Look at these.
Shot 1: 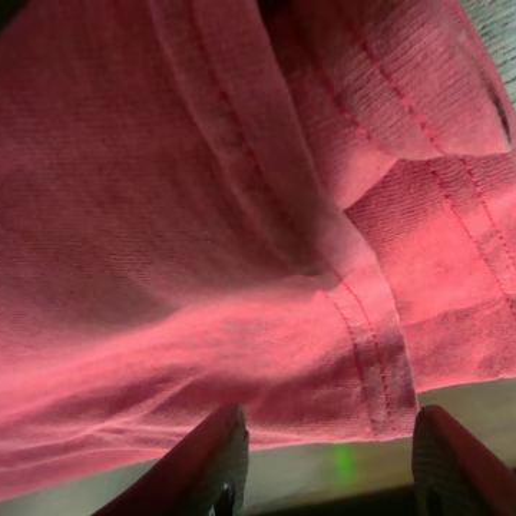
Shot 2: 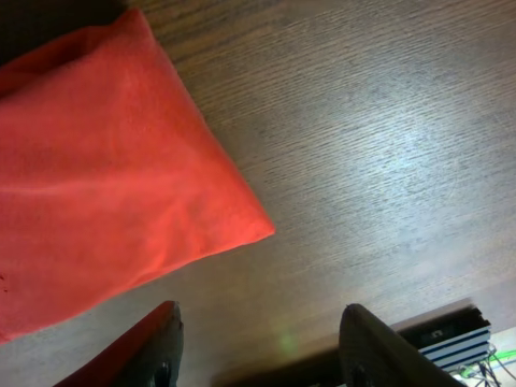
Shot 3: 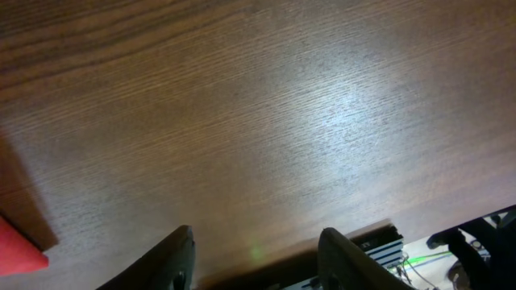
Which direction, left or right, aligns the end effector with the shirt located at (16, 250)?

Pretty sure it's left.

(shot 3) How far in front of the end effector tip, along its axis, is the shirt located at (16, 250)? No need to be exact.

4 in.

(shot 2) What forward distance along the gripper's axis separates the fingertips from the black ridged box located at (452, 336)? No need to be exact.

Looks like 7 in.

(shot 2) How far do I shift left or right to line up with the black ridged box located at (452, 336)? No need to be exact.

I'd say 7 in right.

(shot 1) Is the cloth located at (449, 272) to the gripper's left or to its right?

My answer: right.

